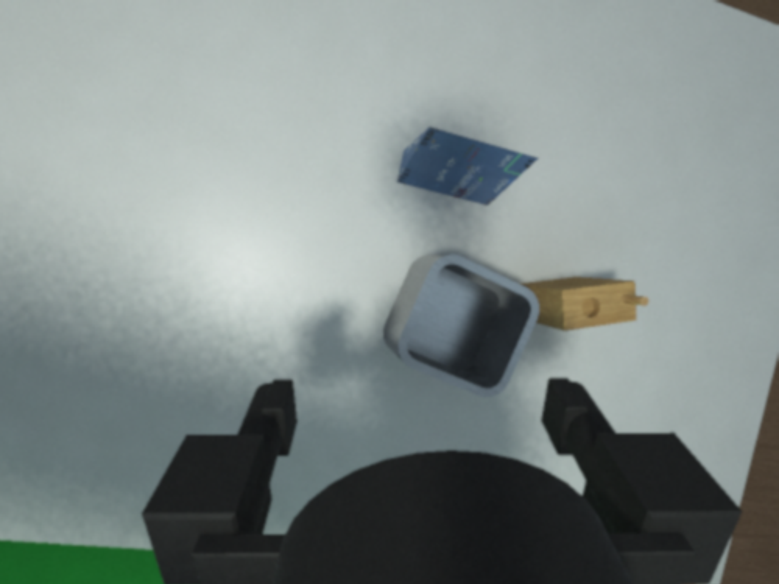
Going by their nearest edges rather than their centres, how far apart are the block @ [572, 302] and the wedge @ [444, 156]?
7 centimetres

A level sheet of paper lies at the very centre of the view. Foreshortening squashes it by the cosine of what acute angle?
13 degrees

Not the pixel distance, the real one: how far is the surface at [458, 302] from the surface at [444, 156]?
13 centimetres

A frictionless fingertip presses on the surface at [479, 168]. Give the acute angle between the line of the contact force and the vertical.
70 degrees

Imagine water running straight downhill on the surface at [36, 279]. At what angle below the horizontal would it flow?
0 degrees

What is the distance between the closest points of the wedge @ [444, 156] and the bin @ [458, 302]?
5 centimetres

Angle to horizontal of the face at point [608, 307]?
1 degree

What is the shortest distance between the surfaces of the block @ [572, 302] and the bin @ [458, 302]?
1 centimetre

